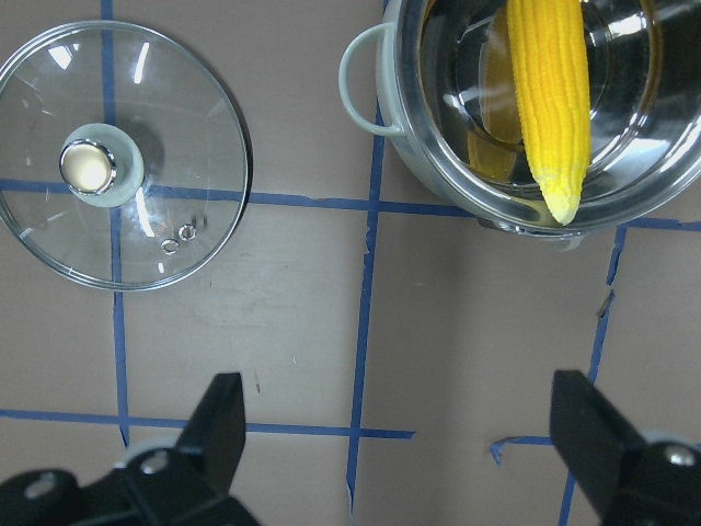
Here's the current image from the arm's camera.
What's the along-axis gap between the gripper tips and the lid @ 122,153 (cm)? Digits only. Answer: 27.7
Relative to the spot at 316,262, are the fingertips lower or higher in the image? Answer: lower
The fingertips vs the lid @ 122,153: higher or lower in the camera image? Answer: lower
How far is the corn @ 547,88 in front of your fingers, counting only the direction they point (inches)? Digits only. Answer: 8.5
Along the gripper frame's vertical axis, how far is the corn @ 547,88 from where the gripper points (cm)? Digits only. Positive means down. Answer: -11.4
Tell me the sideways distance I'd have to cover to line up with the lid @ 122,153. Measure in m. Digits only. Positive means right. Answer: -0.213
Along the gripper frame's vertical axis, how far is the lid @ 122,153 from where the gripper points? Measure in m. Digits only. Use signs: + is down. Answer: -0.071
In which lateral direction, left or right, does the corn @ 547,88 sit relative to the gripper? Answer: right
